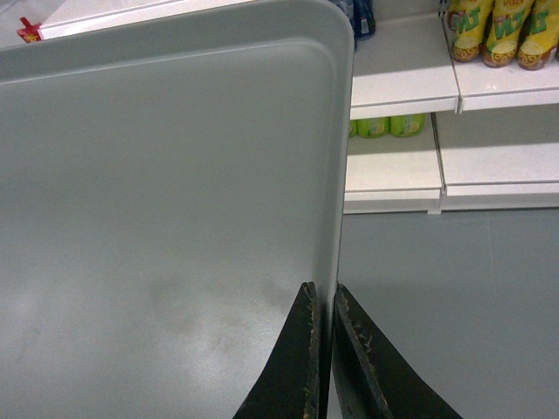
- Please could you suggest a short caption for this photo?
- Gripper by a grey panel and white shelves
- Tell me the distance from the camera to the spot at (300, 386). Give it in mm. No need to be exact.
- 64mm
- Report the depth value at the point near (167, 175). Give it in mm. No need to be exact.
- 141mm
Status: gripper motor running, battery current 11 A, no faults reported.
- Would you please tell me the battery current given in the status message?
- 11 A
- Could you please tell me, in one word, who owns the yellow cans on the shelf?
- Unknown
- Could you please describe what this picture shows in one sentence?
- A dark gripper is in front of a large, smooth grey panel, with white shelves holding some yellow and green cans and a grey floor in the background.
- Work out how far the spot at (226, 215) is from the camera's viewpoint. Give it in mm. No need to be exact.
- 126mm
- Looking at this photo, would you say the spot at (282, 55) is nearer to the camera than the spot at (351, 316)? (Y/N)
- N
